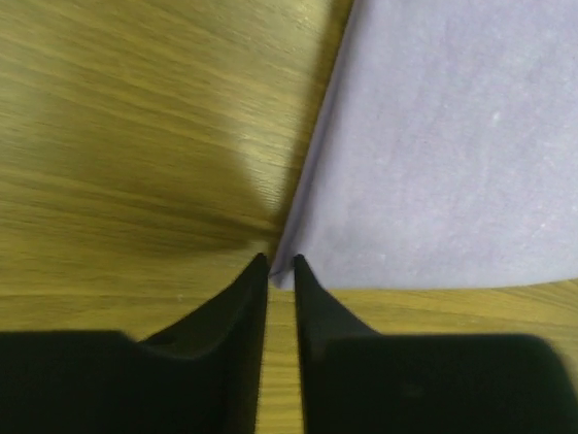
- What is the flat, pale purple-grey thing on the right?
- It looks like a piece of cloth.
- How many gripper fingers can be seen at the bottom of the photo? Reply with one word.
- Two
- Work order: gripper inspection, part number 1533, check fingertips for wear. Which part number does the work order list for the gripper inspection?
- Part number 1533
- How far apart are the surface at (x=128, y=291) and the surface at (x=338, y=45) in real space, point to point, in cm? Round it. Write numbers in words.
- eleven centimetres
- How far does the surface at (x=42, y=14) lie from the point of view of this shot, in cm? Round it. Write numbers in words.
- ten centimetres
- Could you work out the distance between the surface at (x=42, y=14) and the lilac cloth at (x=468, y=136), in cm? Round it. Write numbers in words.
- fifteen centimetres
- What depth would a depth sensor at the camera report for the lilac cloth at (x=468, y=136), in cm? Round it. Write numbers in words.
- sixteen centimetres
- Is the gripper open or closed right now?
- The gripper is nearly closed, with only a narrow gap between its fingertips.
